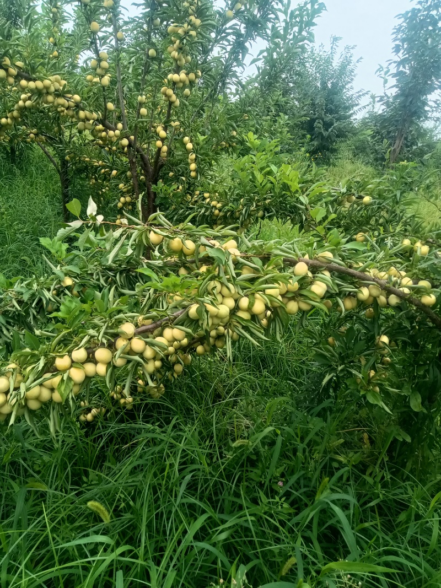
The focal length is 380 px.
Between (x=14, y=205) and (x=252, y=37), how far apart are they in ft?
9.52

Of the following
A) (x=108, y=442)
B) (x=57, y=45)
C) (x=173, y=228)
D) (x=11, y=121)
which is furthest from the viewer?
(x=57, y=45)

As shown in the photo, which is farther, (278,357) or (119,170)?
(119,170)

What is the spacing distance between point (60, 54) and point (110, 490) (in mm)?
2809

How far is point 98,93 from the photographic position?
208 centimetres

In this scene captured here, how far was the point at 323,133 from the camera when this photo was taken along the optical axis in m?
10.2

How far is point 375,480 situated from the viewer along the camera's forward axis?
1.44 metres

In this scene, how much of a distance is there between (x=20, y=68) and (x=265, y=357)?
2.08 metres

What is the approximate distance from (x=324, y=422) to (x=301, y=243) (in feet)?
2.40

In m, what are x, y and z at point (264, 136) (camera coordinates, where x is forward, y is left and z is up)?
(3.28, -0.37, 1.34)

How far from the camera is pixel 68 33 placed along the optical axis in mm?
3604

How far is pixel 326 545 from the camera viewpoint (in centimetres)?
131

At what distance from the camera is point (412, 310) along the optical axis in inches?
49.1

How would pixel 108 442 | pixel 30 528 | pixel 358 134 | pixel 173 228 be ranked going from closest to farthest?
pixel 173 228 < pixel 30 528 < pixel 108 442 < pixel 358 134

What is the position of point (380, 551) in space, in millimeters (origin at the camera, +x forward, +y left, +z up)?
(1257, -523, -842)

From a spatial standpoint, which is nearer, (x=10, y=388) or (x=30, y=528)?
(x=10, y=388)

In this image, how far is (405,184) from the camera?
190 cm

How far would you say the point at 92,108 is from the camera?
2.11 m

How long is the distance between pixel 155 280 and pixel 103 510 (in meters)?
0.70

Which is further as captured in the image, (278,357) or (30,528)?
(278,357)

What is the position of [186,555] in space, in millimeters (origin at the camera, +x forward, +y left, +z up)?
(1249, 112, -848)

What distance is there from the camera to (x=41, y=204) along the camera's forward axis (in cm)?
399

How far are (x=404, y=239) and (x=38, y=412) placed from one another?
1359 millimetres
